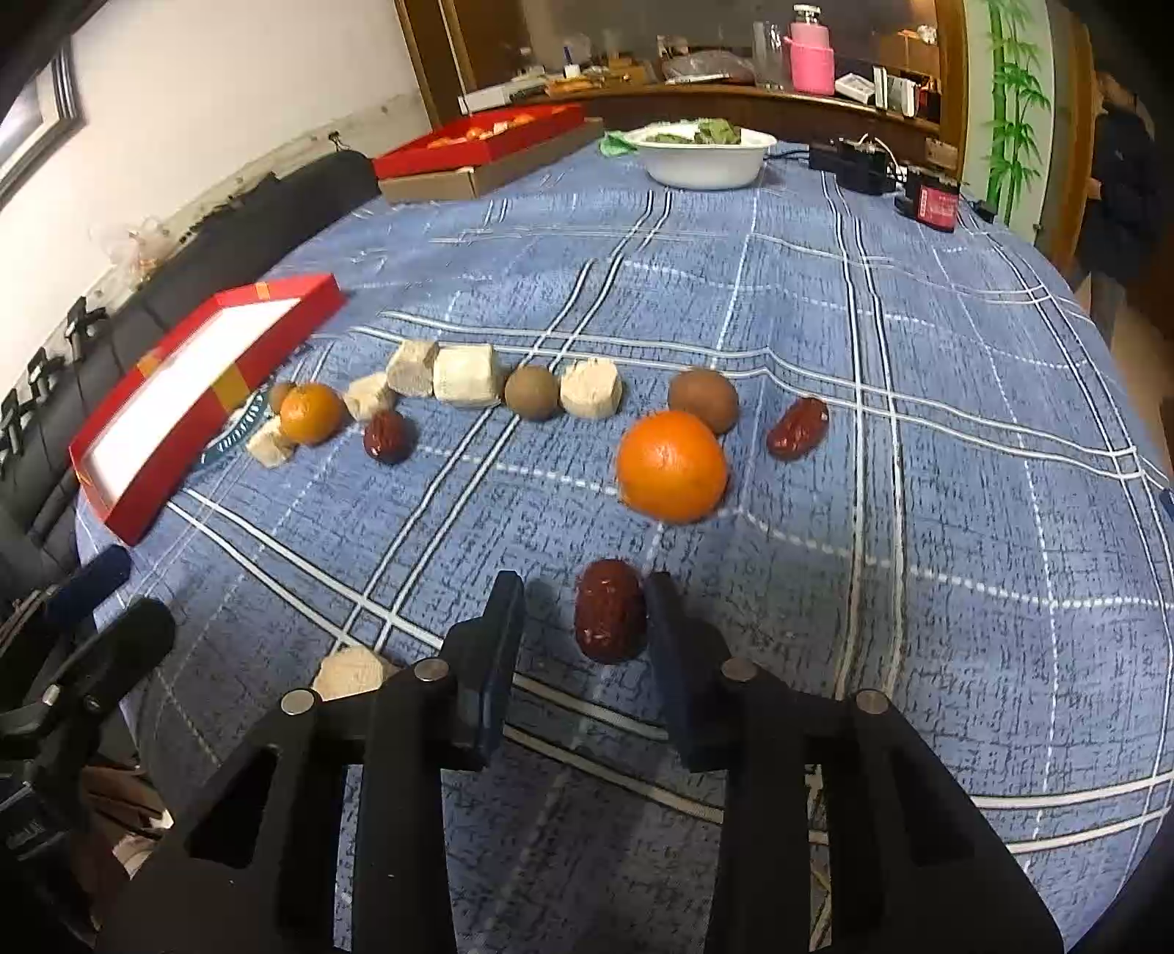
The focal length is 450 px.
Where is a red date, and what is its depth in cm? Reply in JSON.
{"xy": [608, 610], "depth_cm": 11.1}
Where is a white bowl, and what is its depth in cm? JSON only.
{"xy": [704, 166], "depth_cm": 32.0}
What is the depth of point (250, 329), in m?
0.329
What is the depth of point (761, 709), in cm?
6.4
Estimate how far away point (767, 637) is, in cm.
11.2
